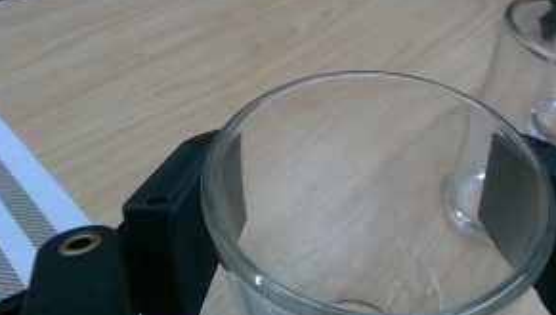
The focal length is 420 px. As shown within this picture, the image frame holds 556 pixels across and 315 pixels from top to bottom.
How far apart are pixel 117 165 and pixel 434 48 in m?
0.255

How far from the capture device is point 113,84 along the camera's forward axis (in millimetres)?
314

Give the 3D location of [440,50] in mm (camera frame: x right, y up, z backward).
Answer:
(135, 89, -330)

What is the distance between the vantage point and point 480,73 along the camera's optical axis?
30.3 centimetres

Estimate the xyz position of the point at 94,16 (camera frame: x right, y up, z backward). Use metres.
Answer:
(-0.166, 0.130, -0.395)

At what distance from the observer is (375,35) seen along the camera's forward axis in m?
0.351

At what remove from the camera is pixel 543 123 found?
13.7 centimetres

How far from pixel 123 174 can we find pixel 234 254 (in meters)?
0.199

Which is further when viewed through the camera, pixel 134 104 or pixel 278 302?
pixel 134 104

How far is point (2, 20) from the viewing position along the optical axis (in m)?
0.396

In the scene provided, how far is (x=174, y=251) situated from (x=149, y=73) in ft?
0.893

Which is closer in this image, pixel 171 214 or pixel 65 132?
pixel 171 214

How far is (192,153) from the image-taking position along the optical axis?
9.1 cm

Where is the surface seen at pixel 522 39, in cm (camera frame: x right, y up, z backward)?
(8.3, 4.0, -13.1)

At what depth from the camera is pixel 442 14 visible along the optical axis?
0.377m

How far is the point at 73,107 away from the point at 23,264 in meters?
0.123

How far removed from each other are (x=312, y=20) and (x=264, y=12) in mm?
47

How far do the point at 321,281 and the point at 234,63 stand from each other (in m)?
0.216

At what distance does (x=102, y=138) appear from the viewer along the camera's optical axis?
0.272 meters

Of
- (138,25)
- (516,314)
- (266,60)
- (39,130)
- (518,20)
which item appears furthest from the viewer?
(138,25)

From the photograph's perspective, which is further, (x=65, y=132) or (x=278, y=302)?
(x=65, y=132)

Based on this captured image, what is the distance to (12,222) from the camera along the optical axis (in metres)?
0.229

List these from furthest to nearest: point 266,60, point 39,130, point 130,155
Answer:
point 266,60 → point 39,130 → point 130,155
